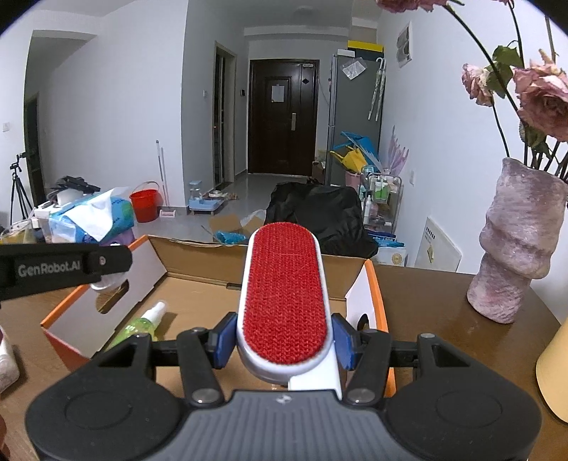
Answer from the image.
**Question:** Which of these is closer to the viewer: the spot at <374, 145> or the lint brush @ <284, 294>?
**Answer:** The lint brush @ <284, 294>

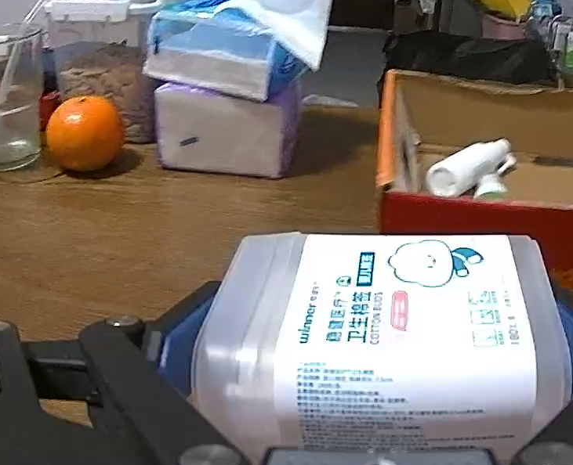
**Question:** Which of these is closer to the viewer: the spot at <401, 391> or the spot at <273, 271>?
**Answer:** The spot at <401, 391>

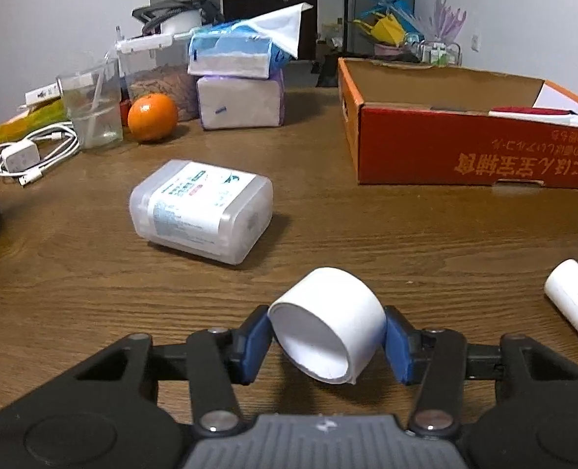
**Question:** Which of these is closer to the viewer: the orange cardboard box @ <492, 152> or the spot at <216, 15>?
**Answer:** The orange cardboard box @ <492, 152>

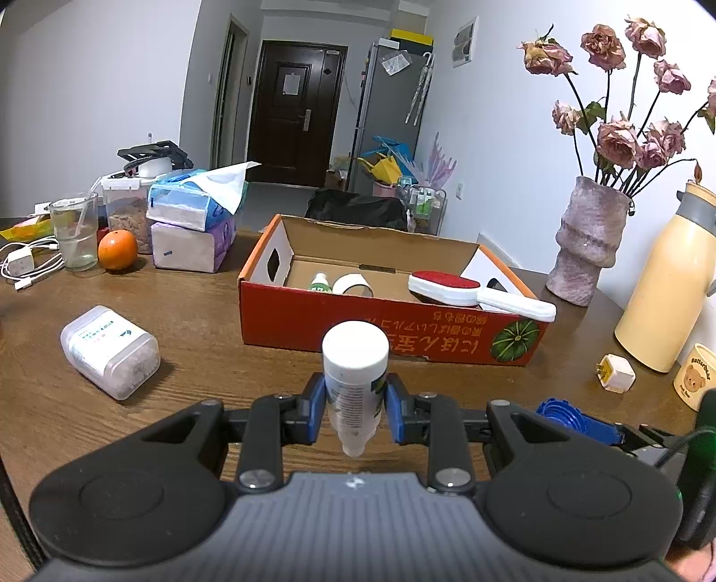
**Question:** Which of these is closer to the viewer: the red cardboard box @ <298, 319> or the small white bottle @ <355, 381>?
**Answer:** The small white bottle

